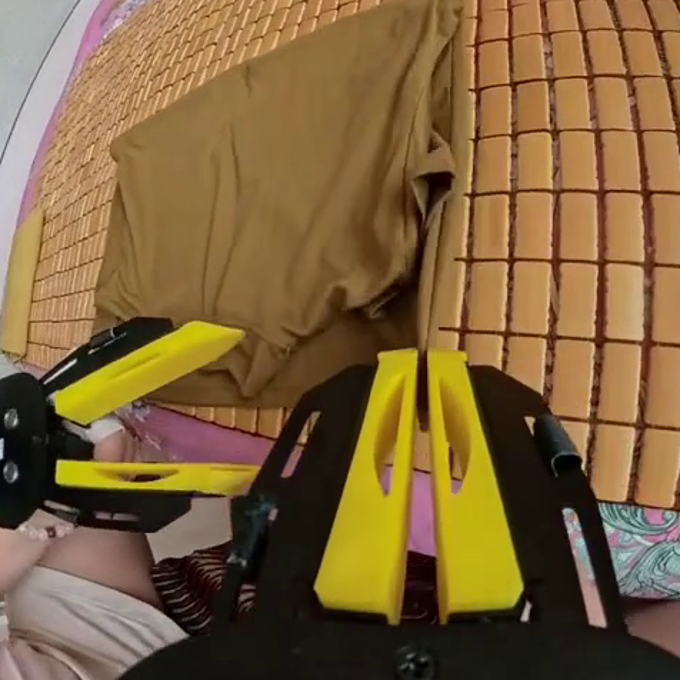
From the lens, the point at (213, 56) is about 431 millimeters away.
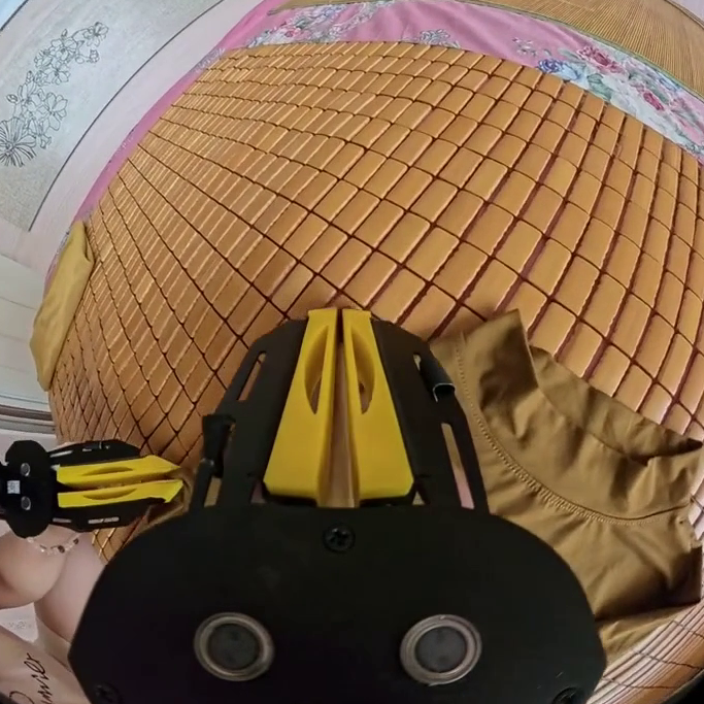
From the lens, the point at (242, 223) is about 251 millimeters away.
